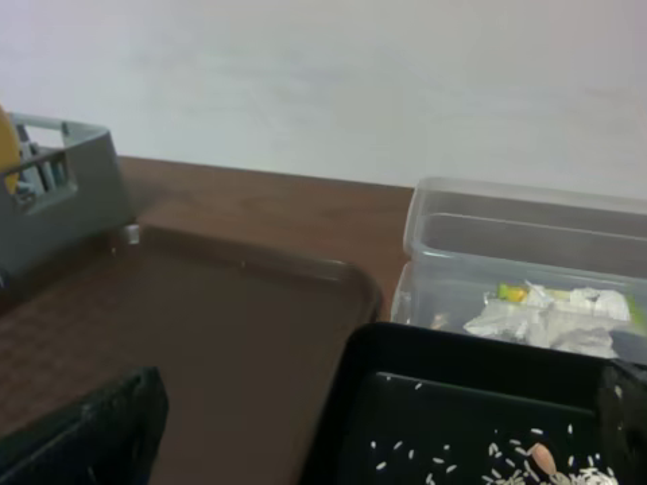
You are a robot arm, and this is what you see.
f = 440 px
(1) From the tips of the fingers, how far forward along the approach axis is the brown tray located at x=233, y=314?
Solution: around 9.2 inches
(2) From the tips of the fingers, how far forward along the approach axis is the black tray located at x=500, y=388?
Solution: around 6.5 inches
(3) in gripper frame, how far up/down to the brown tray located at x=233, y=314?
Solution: down by 5.4 inches
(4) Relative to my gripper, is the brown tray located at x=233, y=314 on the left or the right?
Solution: left
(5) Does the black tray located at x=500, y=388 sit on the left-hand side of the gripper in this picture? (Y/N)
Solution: N
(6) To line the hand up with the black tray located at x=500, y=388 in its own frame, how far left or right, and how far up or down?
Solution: right by 3.5 inches / down by 6.0 inches
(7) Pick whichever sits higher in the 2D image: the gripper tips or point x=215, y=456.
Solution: the gripper tips
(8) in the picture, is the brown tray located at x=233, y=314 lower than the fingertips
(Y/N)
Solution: N
